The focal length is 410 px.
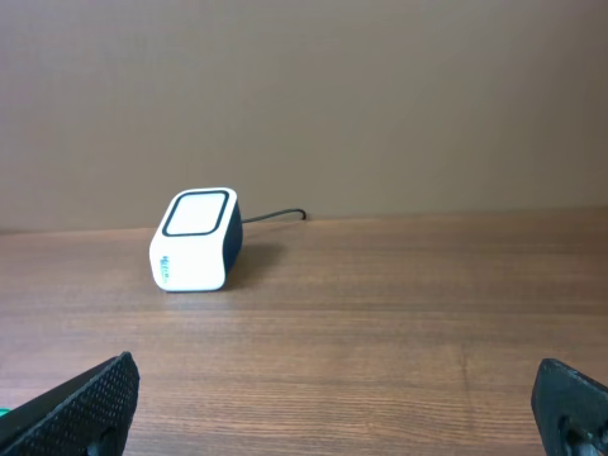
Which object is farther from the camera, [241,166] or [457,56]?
[241,166]

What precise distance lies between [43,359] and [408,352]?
35.2cm

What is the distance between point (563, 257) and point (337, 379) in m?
0.312

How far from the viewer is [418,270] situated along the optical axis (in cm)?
47.5

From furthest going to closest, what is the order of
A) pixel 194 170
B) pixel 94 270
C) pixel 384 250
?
pixel 194 170
pixel 94 270
pixel 384 250

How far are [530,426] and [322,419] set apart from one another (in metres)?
0.147

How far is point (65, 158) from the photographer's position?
67.6cm

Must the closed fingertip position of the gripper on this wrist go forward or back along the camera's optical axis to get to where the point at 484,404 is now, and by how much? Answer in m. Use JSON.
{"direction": "forward", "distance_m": 0.201}

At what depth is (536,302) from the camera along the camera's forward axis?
392 mm

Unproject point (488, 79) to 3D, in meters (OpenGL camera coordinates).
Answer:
(0.242, 0.195, -0.518)

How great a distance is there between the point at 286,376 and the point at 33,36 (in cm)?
58.8

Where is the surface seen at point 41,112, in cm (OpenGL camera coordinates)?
(-39.5, 17.5, -64.7)

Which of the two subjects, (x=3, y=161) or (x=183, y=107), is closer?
(x=183, y=107)

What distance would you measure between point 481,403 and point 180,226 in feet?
1.225

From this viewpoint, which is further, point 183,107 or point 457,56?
point 183,107

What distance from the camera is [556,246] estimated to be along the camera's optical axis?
48.1 cm

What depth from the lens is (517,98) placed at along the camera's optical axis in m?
0.522

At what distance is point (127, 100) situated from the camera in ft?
2.019

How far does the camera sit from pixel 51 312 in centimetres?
50.1

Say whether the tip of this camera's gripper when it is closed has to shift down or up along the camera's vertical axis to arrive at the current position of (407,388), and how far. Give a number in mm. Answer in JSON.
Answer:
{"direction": "down", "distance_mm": 93}

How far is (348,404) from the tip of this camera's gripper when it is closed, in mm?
244

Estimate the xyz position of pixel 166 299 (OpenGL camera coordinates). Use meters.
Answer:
(-0.158, -0.083, -0.492)

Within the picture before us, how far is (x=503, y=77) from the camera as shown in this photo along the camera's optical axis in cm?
51.4

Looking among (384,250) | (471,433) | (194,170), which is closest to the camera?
(471,433)

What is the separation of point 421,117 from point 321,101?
0.140m

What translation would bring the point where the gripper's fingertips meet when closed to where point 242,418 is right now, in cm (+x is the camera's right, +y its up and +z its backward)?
(-5.3, -11.1, -22.3)

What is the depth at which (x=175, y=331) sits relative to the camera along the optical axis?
1.418ft
